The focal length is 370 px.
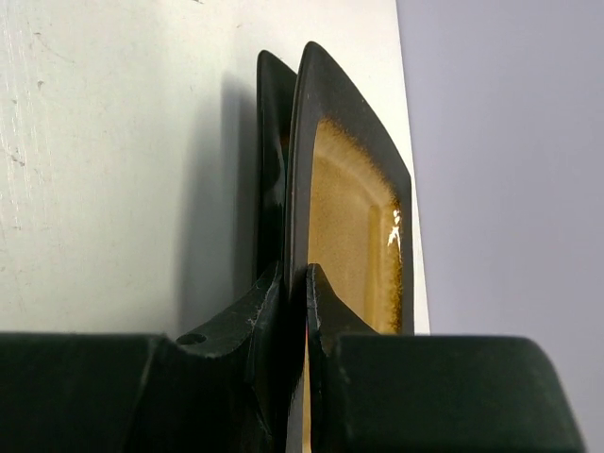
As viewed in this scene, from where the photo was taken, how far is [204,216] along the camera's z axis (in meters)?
0.165

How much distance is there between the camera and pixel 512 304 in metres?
0.388

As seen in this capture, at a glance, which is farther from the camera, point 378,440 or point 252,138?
point 252,138

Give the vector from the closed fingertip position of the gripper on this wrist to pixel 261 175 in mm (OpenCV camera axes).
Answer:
(-15, -40, 10)

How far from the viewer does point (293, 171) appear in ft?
0.417

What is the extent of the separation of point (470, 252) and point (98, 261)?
14.84 inches

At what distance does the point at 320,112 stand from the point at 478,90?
12.41 inches

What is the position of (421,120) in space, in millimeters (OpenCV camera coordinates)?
(128, -120, 427)

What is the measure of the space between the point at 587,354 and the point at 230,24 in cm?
42.0

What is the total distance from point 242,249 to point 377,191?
10.6 cm

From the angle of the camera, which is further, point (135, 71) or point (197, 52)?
point (197, 52)

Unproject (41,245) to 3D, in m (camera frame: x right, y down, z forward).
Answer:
(-0.081, 0.007, 0.111)

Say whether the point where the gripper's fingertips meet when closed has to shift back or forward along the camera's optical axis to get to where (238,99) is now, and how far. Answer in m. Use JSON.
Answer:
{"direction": "forward", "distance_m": 0.040}

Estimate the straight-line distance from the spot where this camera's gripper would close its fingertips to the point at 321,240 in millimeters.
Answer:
35

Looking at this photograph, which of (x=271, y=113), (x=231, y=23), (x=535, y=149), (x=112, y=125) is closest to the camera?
(x=112, y=125)

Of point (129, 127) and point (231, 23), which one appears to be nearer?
point (129, 127)

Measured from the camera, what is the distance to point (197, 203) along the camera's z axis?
0.532ft

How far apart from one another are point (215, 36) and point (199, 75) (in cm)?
2.6

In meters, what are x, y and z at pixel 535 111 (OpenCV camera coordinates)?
(0.226, -0.112, 0.368)

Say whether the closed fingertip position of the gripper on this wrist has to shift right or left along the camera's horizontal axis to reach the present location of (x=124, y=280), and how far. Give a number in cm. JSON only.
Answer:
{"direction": "left", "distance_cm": 6.1}

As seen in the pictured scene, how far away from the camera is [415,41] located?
0.426 metres

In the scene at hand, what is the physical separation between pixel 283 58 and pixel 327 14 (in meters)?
0.083

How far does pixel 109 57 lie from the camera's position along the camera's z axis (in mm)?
134

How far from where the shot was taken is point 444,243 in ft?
1.382

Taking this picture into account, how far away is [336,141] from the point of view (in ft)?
0.583

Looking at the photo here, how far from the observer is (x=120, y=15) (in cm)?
13.8

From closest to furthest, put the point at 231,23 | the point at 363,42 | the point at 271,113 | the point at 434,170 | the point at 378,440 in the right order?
the point at 378,440
the point at 271,113
the point at 231,23
the point at 363,42
the point at 434,170
